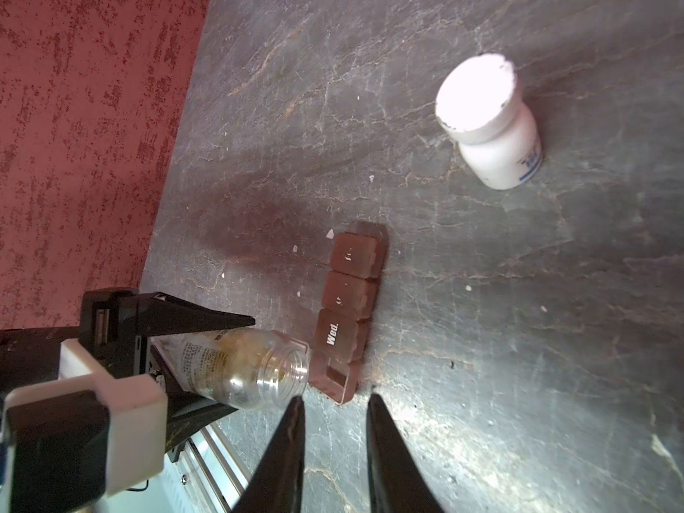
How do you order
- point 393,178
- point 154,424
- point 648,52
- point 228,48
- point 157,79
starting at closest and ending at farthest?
point 154,424
point 648,52
point 393,178
point 228,48
point 157,79

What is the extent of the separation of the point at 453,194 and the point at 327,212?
0.12 meters

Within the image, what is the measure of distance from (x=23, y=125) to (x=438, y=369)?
0.73 metres

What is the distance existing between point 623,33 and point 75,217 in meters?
0.78

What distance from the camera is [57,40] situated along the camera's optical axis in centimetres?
48.0

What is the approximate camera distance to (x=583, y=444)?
141 mm

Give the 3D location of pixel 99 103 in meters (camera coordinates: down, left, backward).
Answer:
(-0.281, 0.475, -0.539)

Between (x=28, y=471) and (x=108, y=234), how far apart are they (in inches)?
25.70

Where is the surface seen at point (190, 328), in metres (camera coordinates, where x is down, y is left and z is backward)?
(0.045, 0.101, -0.190)

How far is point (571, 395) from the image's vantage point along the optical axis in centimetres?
14.6

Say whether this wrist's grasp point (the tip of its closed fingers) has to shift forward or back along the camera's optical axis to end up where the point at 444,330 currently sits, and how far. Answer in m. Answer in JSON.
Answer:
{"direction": "forward", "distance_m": 0.093}

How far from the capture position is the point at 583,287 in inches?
5.83

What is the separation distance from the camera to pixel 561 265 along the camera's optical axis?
154 millimetres

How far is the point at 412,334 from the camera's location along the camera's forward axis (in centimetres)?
20.1

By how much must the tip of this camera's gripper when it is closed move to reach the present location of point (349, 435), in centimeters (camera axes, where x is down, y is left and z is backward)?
(7.8, -1.0, -12.6)

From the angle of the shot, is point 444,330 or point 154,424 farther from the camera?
point 444,330

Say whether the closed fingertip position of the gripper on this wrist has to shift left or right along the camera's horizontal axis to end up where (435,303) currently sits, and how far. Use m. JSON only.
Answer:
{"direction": "right", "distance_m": 0.066}

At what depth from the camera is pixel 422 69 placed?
22.6 cm

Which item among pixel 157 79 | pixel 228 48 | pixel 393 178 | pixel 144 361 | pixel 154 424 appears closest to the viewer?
pixel 154 424

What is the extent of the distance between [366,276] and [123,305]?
0.15 meters

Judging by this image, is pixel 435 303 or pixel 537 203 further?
pixel 435 303

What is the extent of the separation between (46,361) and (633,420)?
0.967ft

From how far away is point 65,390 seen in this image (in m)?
0.11

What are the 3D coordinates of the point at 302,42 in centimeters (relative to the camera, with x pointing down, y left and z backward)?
(-24.0, 4.8, -33.8)

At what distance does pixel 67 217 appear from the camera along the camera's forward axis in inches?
21.20

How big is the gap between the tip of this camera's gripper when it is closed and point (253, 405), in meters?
0.11
